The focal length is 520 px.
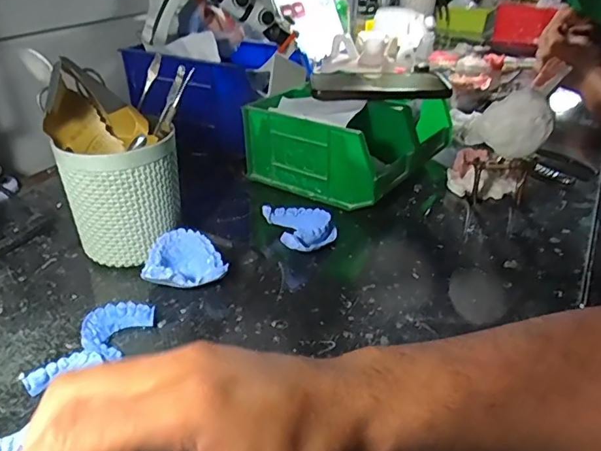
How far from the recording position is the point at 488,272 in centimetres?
44.8

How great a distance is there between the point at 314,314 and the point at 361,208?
0.16 metres

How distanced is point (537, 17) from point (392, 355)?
1174mm

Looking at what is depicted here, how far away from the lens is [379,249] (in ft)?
1.55

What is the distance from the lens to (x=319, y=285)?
1.404 feet

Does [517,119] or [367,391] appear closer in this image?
[367,391]

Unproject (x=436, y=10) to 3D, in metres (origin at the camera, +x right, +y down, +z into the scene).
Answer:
(0.363, -0.575, 1.391)

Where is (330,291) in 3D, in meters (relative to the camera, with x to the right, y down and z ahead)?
(0.024, 0.054, 0.423)

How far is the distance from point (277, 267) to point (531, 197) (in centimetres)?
29.8

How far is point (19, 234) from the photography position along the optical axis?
0.48 meters

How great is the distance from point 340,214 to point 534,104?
8.08 inches

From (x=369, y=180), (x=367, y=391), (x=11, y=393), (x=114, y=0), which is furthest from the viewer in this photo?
(x=114, y=0)

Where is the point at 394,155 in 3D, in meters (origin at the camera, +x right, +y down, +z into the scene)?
(0.101, -0.076, 0.561)

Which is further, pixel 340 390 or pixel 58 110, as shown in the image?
pixel 58 110

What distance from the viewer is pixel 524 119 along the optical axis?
450 millimetres

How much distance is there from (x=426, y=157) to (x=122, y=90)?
40.6 cm

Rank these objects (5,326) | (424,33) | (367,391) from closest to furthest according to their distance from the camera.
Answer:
(367,391) → (5,326) → (424,33)

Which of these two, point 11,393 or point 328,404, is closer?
point 328,404

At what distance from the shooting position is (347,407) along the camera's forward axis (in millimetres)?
220

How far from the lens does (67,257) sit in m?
0.47

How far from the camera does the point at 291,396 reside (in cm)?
20.7

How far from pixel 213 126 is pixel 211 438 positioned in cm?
50.5

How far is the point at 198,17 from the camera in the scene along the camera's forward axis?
0.64 metres
